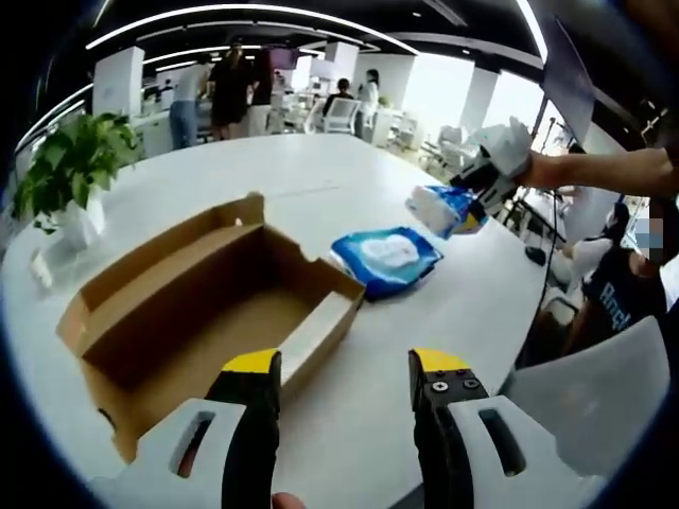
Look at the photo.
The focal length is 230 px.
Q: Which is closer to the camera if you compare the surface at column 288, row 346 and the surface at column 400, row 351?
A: surface at column 288, row 346
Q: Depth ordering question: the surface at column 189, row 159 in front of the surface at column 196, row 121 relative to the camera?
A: yes
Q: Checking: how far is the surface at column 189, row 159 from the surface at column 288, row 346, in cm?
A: 80
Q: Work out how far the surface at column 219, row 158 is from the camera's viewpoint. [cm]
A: 64
